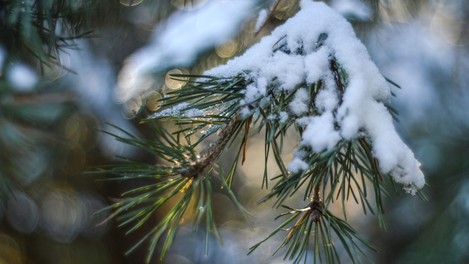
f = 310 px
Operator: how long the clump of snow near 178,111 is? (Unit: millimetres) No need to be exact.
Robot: close to 30 mm
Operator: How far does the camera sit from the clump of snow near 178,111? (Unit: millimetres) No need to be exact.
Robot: Close to 167 mm.
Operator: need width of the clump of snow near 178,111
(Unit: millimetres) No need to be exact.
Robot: My estimate is 7 mm.
